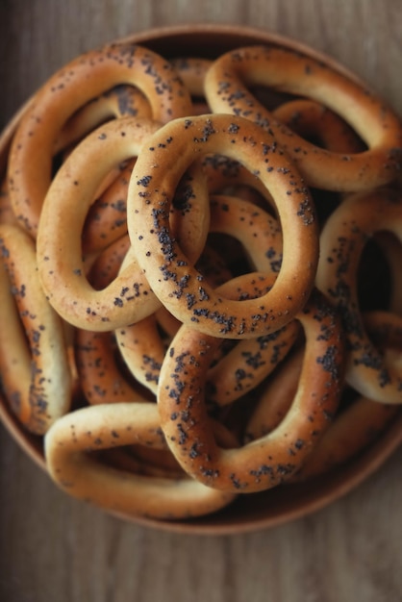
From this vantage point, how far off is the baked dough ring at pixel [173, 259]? ~0.342 m
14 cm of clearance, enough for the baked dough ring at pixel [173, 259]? yes
